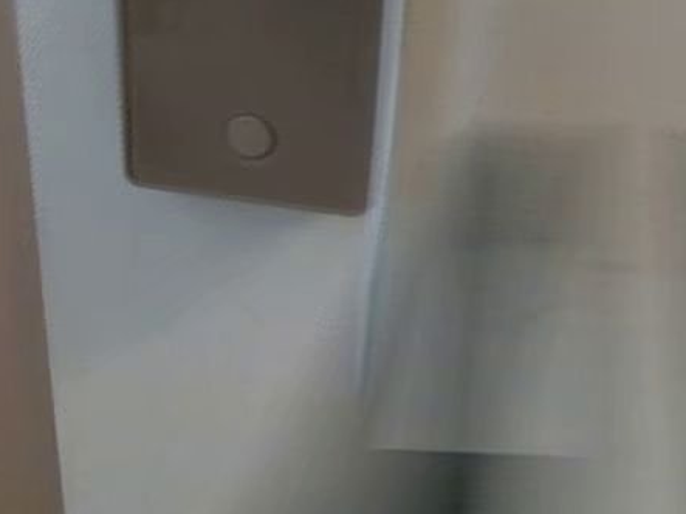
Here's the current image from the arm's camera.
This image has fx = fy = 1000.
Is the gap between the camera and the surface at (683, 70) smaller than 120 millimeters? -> No
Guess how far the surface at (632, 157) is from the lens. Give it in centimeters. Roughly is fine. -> 27 centimeters
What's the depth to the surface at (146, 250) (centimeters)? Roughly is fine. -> 33 centimeters
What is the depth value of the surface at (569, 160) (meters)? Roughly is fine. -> 0.27 meters
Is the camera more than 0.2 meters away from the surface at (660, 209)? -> Yes
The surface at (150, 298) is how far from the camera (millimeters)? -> 343 millimeters
